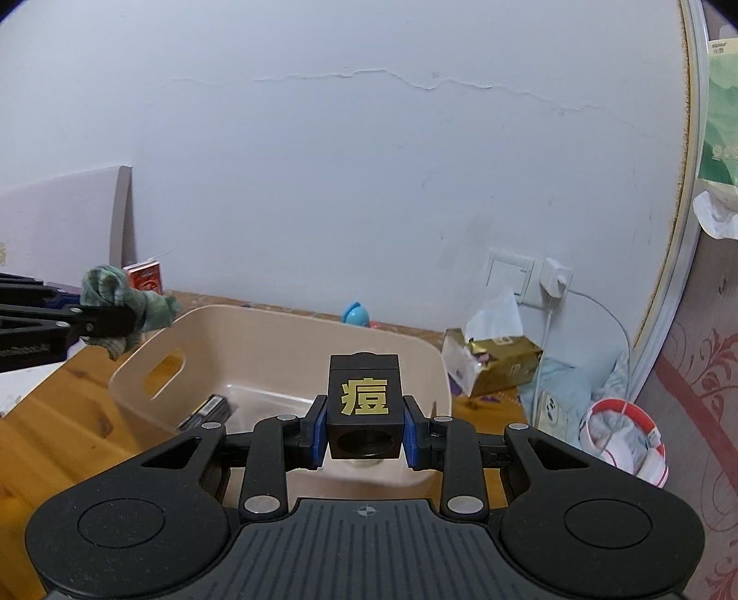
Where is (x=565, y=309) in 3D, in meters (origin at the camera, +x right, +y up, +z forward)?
(0.383, 0.029, 0.594)

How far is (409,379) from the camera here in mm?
386

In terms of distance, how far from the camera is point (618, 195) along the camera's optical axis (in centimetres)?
47.7

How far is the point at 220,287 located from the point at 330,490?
0.591 metres

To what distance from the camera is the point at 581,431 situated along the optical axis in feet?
1.540

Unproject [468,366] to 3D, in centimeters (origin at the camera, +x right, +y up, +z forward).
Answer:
(14.2, -6.1, 47.7)

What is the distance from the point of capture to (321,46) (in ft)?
1.467

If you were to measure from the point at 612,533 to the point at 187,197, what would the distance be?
0.762m

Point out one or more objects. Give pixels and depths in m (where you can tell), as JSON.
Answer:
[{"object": "wooden table", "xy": [60, 416]}, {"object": "blue toy", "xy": [356, 315], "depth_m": 0.547}, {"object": "charger", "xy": [556, 279], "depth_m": 0.510}, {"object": "gold tissue pack", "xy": [501, 360], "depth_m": 0.462}, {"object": "light-blue cloth", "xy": [563, 383], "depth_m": 0.575}, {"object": "gold character", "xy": [365, 393], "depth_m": 0.129}]

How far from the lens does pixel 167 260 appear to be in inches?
26.64

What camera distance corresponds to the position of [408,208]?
56.3 cm

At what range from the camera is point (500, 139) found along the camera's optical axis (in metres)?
0.482

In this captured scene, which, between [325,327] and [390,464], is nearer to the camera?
[390,464]

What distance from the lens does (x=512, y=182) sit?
51.2cm

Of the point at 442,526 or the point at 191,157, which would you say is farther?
the point at 191,157

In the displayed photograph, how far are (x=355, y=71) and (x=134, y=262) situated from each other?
2.161 ft

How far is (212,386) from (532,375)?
0.482 m

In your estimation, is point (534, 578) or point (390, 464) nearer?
point (534, 578)
